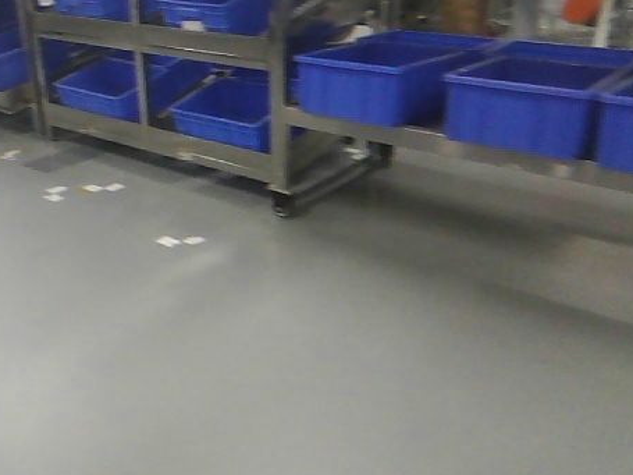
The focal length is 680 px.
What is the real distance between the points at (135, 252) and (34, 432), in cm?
83.3
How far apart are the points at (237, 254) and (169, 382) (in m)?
0.670
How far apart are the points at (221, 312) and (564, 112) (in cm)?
98.1
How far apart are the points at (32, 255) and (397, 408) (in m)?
1.237
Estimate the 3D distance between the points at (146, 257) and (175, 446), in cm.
86.6
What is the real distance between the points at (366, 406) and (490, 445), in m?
0.253
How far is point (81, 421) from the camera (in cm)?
143.6
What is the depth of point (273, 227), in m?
2.329
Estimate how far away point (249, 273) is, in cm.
200.9
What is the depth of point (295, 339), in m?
1.694
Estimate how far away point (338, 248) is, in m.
2.160
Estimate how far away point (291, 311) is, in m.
1.838
